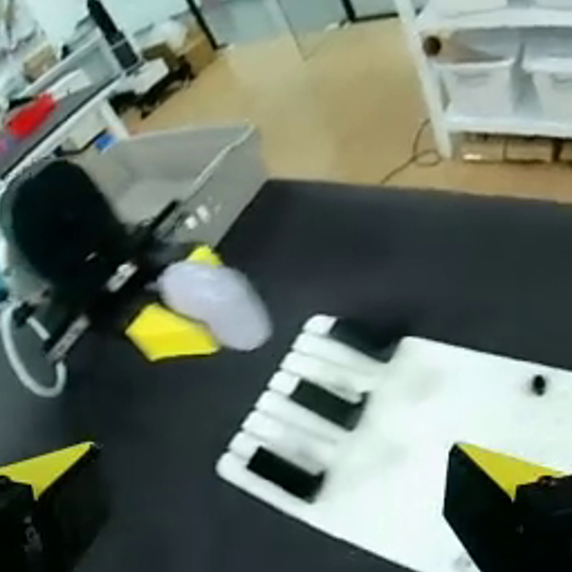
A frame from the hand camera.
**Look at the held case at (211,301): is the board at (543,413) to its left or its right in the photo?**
right

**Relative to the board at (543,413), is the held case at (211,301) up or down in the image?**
up

